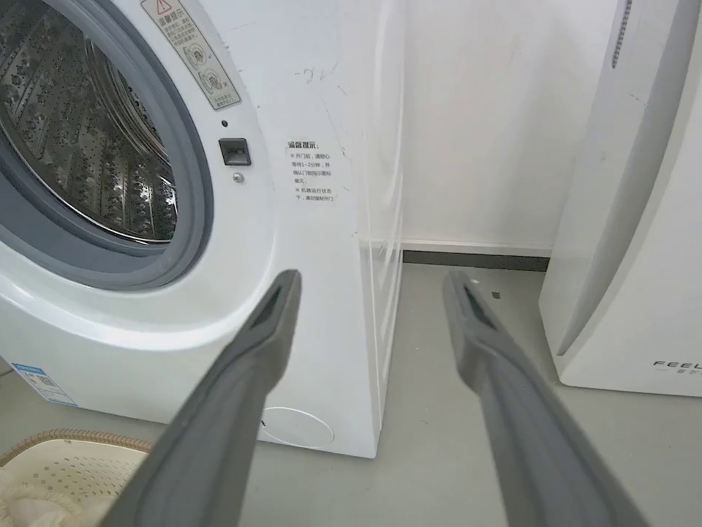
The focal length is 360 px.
what is distance between pixel (x=153, y=190) and pixel (x=355, y=183)
Answer in m.
0.519m

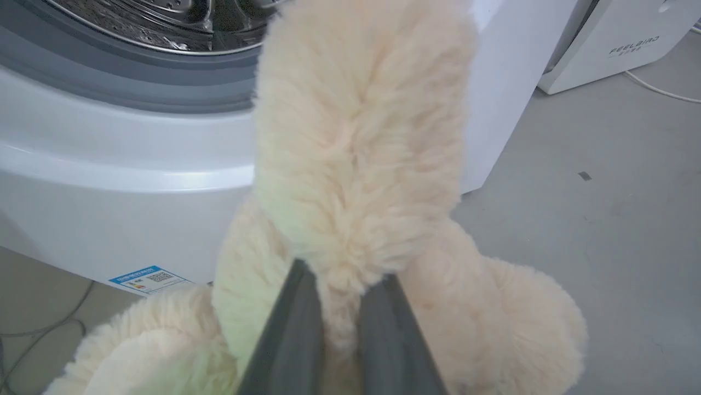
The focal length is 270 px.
what is distance between pixel (x=241, y=189) and pixel (x=563, y=207)
Answer in m.
0.551m

